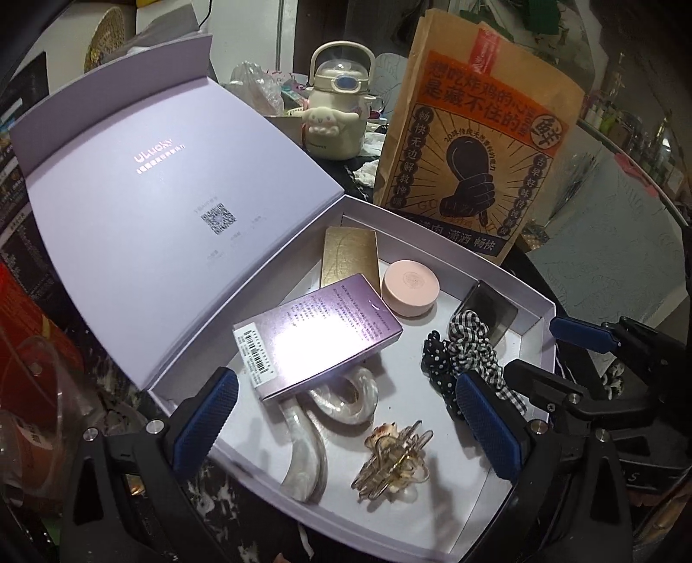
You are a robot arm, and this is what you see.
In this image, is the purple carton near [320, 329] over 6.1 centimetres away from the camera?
Yes.

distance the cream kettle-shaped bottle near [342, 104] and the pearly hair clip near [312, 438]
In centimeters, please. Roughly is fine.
37 centimetres.

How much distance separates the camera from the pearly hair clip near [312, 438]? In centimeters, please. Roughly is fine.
13 centimetres.

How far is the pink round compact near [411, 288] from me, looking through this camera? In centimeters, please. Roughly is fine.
21 centimetres.

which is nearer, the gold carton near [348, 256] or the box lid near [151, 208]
The box lid.

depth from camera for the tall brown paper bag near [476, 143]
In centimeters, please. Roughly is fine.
17 centimetres.

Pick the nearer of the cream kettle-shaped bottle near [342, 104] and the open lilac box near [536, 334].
The open lilac box.

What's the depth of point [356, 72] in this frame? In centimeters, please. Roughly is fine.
28 centimetres.

